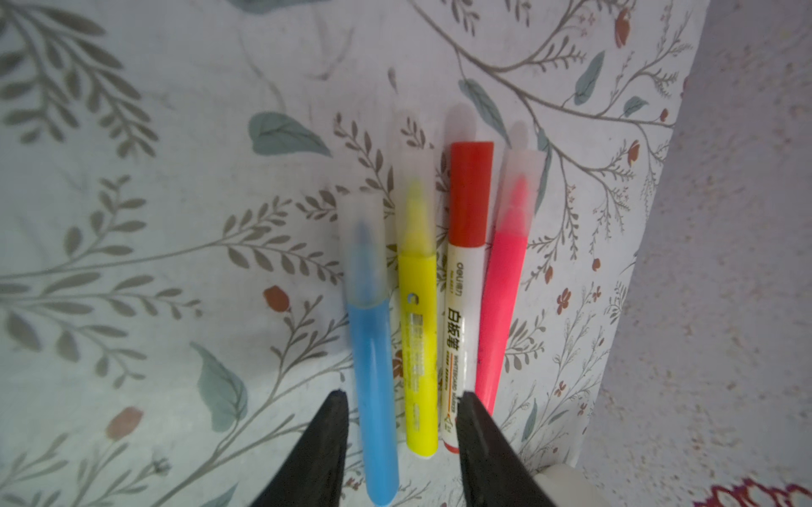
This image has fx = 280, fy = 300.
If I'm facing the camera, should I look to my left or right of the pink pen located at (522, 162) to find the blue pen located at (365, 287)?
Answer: right
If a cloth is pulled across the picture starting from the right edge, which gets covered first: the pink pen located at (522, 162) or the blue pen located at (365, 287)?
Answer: the pink pen
